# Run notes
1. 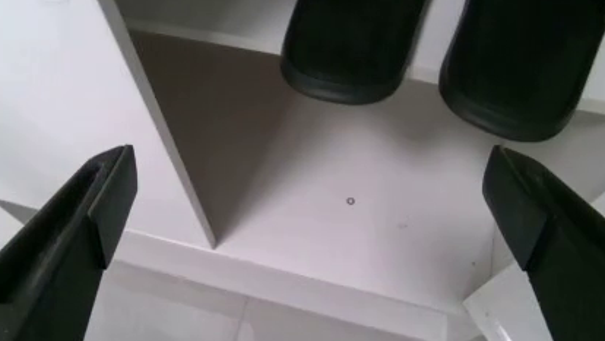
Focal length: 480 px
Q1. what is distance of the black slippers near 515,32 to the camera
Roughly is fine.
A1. That's 0.29 m.

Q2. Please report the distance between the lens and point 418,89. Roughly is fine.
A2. 0.56 m, roughly.

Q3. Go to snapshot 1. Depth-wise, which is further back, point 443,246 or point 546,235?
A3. Point 443,246, by depth.

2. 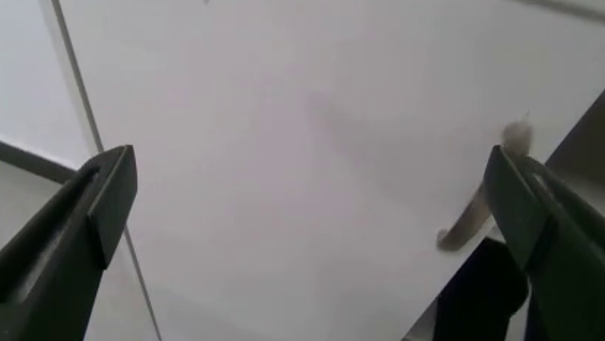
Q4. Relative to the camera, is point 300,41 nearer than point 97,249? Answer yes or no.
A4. No.

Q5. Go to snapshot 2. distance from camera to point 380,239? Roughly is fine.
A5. Roughly 0.33 m.

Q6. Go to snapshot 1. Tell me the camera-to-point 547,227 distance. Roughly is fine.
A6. That's 0.10 m.

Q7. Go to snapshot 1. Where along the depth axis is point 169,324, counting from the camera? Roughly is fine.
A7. The depth is 0.59 m.

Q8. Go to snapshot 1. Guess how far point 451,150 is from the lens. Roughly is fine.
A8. I'd say 0.52 m.

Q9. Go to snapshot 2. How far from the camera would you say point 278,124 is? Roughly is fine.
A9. About 0.29 m from the camera.

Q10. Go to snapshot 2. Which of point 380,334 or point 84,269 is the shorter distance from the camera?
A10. Point 84,269, I think.

